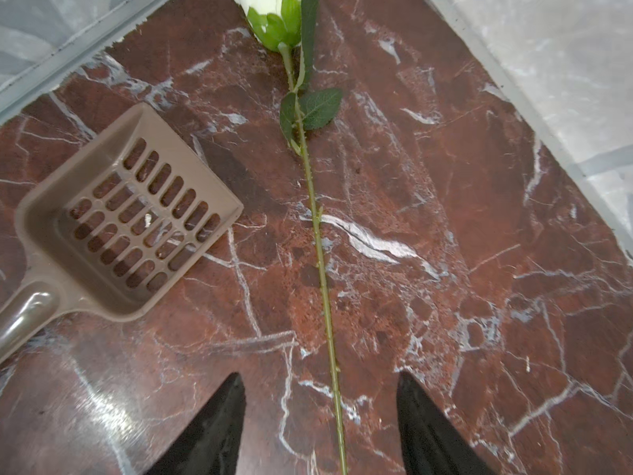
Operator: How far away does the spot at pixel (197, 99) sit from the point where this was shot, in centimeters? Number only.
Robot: 19.2
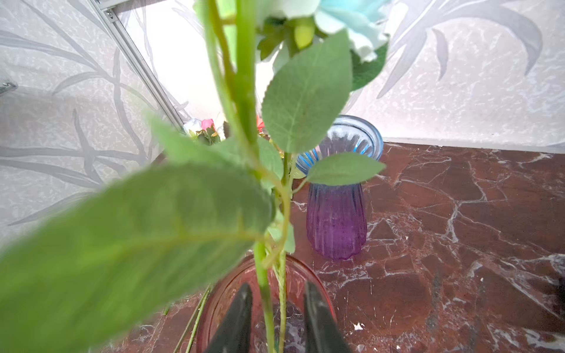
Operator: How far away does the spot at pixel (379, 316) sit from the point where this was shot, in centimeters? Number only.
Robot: 29.7
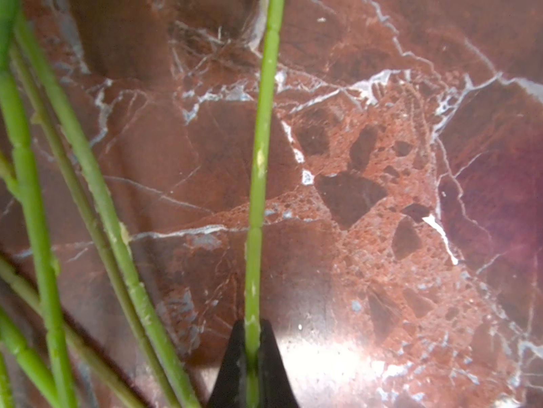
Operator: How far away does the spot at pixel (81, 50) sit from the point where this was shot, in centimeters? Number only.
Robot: 8.3
